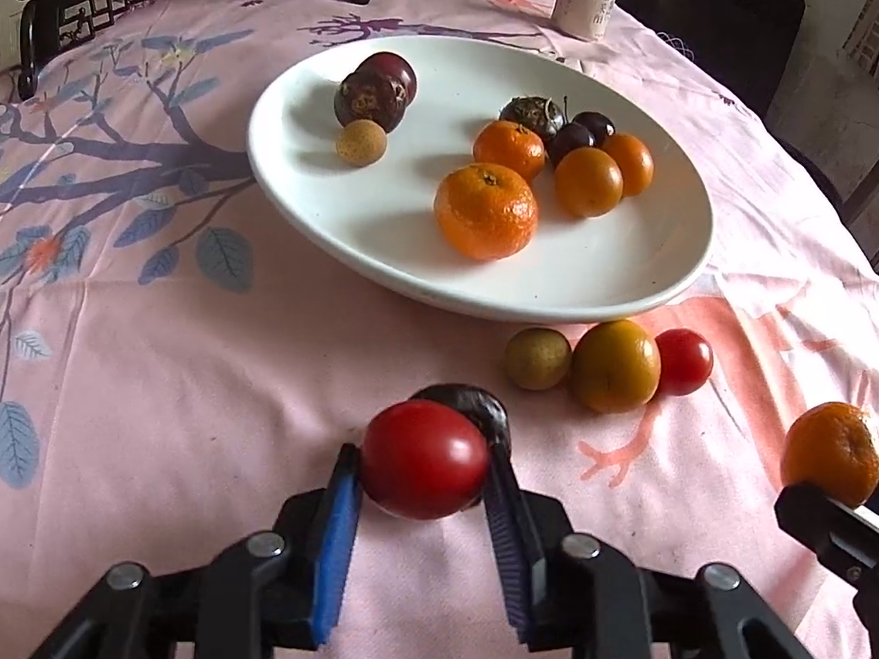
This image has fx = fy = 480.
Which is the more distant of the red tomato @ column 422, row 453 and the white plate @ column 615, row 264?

The white plate.

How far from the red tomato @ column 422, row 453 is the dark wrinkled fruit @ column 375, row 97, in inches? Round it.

Around 8 in.

